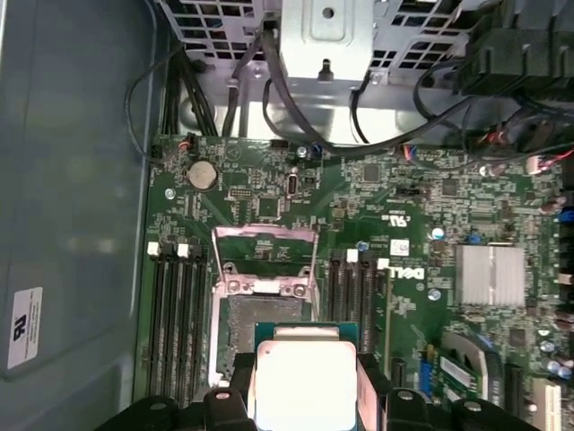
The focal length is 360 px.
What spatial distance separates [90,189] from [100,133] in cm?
3.3

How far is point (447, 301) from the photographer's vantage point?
255mm

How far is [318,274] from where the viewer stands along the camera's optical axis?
0.838 ft

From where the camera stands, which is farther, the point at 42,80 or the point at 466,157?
the point at 466,157

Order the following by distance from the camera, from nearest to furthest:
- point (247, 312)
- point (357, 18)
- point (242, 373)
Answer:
1. point (242, 373)
2. point (357, 18)
3. point (247, 312)

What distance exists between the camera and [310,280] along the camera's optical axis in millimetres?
252

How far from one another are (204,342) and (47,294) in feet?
0.391

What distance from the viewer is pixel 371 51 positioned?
0.183 meters

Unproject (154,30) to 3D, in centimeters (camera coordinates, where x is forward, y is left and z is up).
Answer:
(25.7, 9.5, 13.8)

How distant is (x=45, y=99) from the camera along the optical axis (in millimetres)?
145

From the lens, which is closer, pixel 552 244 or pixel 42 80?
pixel 42 80

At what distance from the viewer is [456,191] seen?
0.260m

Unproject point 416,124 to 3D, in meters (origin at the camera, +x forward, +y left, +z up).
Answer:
(0.277, -0.103, 0.074)

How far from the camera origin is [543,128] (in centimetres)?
25.5

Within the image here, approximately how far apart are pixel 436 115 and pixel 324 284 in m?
0.144

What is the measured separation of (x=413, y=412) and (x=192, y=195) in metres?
0.204

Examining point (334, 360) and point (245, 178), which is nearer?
point (334, 360)

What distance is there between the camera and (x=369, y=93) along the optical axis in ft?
0.917

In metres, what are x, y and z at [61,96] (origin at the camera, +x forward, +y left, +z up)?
(0.157, 0.100, 0.055)

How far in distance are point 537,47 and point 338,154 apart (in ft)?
0.409

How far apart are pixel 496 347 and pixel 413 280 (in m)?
0.076

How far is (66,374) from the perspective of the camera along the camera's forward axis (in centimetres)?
17.6

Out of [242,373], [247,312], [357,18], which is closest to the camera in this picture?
[242,373]
